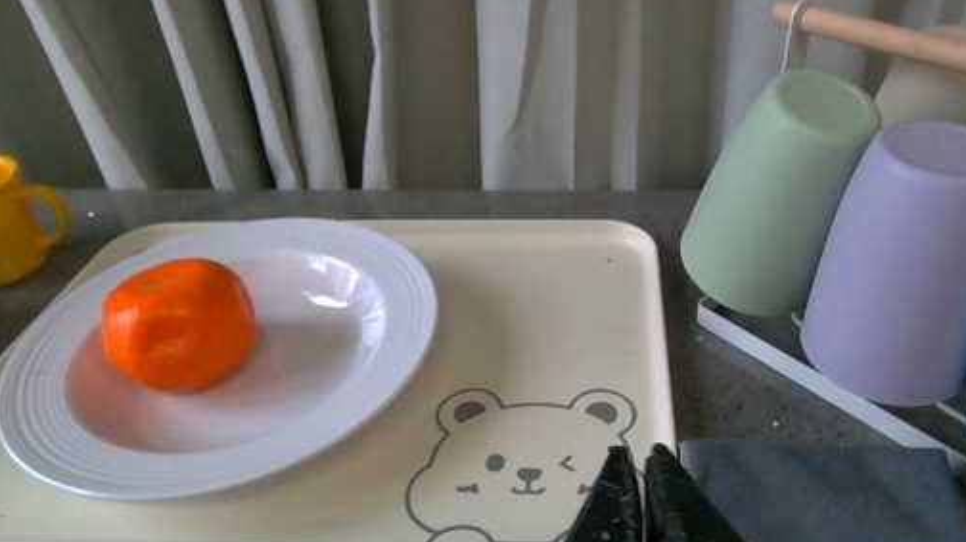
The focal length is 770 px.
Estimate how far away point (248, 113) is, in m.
0.584
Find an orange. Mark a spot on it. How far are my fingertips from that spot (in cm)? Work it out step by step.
Where the fingertips would meet: at (637, 467), depth ~ 10.0 cm
Orange: at (179, 324), depth ~ 38.2 cm
Ahead = object depth - fingertip depth = 38.2 - 10.0 = 28.2 cm
Right of the fingertips ~ -20.8 cm
Down from the fingertips ~ -0.8 cm
Total distance = sqrt(ahead**2 + right**2 + down**2) = sqrt(28.2**2 + (-20.8)**2 + (-0.8)**2) = 35.1 cm
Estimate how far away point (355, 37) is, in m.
0.539
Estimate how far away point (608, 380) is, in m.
0.418
